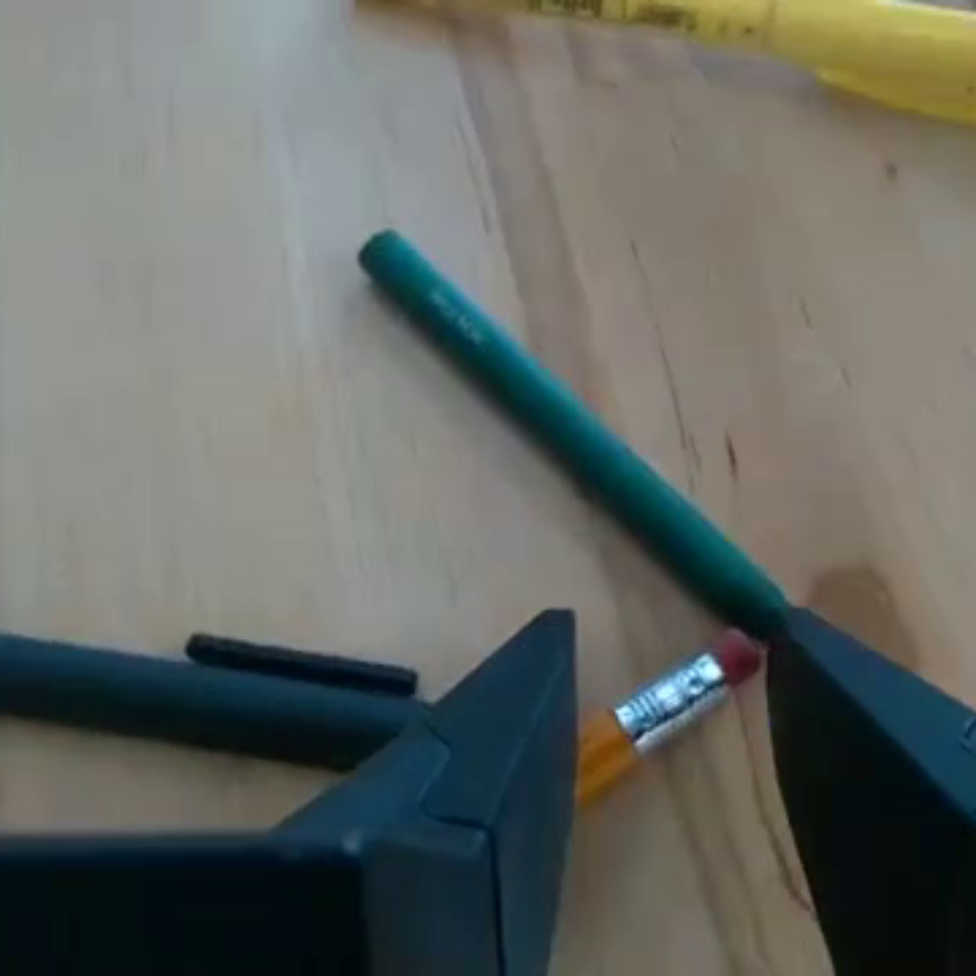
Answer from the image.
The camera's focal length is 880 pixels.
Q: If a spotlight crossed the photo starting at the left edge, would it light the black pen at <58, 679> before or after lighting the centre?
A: Before.
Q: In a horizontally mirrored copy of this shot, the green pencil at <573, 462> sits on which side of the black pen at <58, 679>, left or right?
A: Left.
